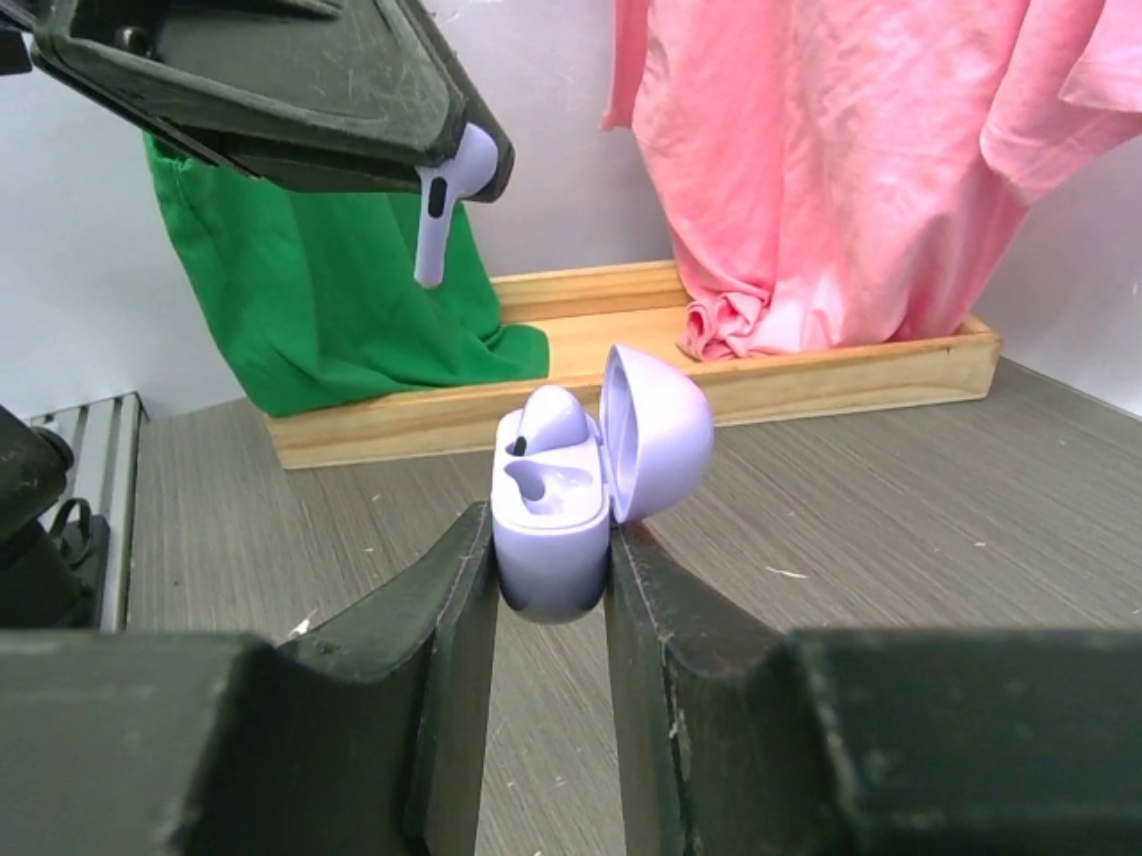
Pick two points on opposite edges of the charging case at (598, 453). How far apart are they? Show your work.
True size ~ 4.6 cm
Opposite edges: (498, 570), (673, 368)
Size in pixels = sqrt((673 - 498)**2 + (570 - 368)**2) = 267 px
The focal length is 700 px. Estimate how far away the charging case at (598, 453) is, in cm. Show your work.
Distance = focal length * true size / size in pixels = 700 * 4.6 / 267 = 12.1 cm
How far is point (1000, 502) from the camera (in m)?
0.458
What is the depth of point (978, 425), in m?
0.531
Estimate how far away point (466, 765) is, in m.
0.096
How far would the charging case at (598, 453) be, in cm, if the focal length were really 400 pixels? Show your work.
Distance = focal length * true size / size in pixels = 400 * 4.6 / 267 = 6.9 cm
